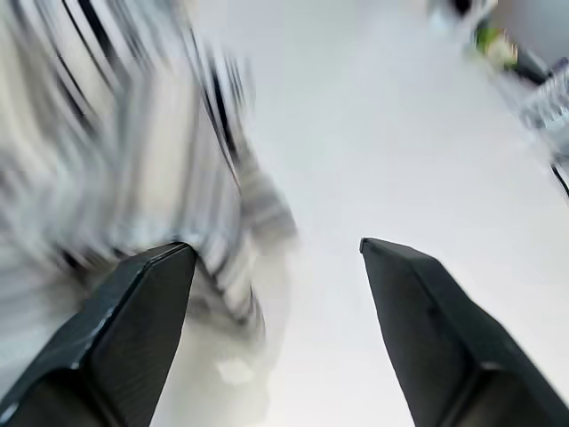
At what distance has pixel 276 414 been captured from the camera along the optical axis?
0.400ft

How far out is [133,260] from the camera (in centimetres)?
7.4

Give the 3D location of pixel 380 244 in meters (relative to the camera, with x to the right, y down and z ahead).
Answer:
(0.032, 0.005, 0.089)

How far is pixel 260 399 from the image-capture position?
0.122 metres

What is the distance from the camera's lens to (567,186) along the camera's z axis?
0.436 meters

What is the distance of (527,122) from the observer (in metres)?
0.491

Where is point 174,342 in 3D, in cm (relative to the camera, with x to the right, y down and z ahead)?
(-3.3, 3.4, 8.2)

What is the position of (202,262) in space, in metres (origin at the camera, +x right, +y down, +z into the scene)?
(-0.033, 0.014, 0.110)

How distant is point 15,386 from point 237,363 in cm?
8.8

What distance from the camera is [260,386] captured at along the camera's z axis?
4.89 inches

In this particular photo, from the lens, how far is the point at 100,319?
2.18 inches

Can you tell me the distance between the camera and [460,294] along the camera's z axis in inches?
2.37

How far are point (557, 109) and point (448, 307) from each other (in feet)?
2.082

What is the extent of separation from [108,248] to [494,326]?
4.58 inches

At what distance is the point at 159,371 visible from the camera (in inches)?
2.83
